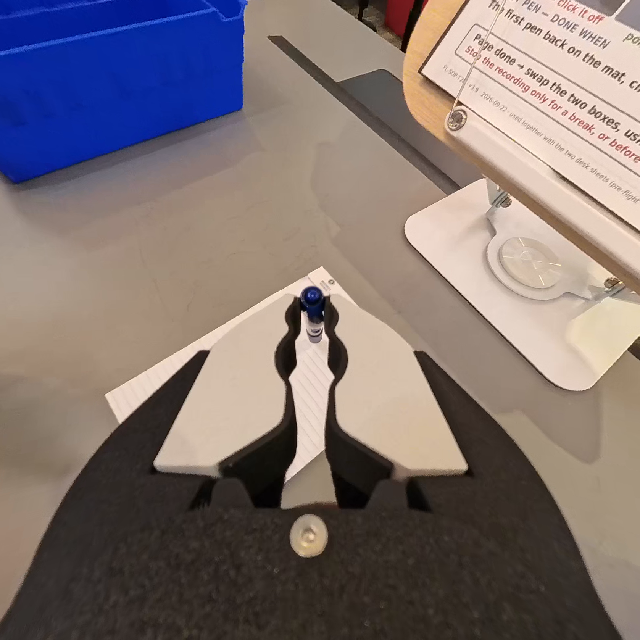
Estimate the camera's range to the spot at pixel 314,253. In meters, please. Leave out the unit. 0.304
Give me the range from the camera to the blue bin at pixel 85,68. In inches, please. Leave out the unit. 10.3
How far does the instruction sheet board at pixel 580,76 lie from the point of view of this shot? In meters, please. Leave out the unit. 0.171
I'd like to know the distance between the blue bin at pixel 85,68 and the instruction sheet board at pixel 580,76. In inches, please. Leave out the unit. 14.4
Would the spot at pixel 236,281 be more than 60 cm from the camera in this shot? no
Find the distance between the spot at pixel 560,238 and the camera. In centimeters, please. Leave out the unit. 34.4
